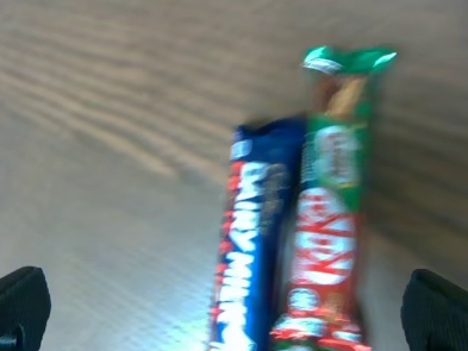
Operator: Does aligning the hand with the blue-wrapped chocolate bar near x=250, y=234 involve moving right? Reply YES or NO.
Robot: YES.
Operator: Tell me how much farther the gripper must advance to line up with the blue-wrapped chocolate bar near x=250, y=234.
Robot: 6.9 cm.
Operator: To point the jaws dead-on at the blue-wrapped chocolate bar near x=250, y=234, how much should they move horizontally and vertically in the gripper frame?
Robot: Right: 1.4 cm, down: 3.7 cm.
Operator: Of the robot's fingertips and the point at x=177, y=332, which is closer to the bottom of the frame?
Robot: The point at x=177, y=332.
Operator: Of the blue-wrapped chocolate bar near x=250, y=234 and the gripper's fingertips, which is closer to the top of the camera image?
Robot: The blue-wrapped chocolate bar near x=250, y=234.
